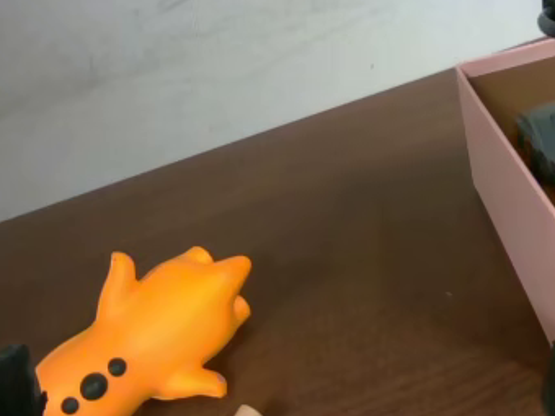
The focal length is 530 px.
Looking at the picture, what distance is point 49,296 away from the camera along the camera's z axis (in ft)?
1.584

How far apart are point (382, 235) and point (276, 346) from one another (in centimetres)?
12.0

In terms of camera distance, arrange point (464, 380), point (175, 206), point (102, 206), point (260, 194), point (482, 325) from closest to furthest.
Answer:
point (464, 380), point (482, 325), point (260, 194), point (175, 206), point (102, 206)

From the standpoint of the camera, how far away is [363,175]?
48.0cm

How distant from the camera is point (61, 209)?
2.082 feet

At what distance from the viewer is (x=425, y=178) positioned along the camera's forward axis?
0.445m

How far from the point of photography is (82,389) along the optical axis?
294 millimetres

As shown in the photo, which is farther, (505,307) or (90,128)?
(90,128)

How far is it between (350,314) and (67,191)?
44.0cm

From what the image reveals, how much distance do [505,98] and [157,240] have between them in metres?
0.325

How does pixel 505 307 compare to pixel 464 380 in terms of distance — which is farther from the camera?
pixel 505 307

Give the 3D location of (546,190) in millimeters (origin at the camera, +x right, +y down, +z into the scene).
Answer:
(168, -11, 325)

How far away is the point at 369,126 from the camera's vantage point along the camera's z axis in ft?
1.825

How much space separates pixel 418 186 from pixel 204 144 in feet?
0.958

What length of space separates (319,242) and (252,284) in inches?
2.45

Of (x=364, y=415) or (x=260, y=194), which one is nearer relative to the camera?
(x=364, y=415)

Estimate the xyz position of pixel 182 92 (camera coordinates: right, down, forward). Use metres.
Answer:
(-0.108, -0.132, 0.603)

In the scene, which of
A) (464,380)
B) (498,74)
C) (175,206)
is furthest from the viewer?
(175,206)

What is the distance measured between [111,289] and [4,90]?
37.6 cm

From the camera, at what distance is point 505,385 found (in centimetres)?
26.8

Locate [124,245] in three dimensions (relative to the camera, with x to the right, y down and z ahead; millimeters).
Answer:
(-146, 35, 515)

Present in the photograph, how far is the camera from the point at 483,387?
27.2 centimetres

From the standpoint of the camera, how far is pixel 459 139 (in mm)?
477
